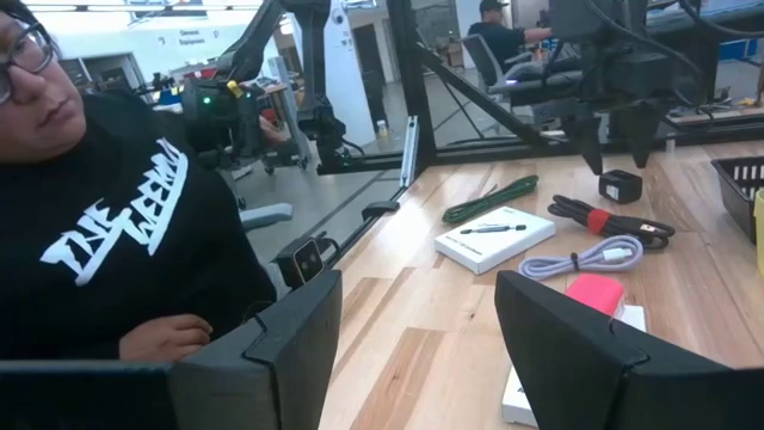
| required lateral move for the black sweatshirt near 125,251 | left |
| remaining stroke from the jaw tips to the black sweatshirt near 125,251 (centimeters) | 26.8 |
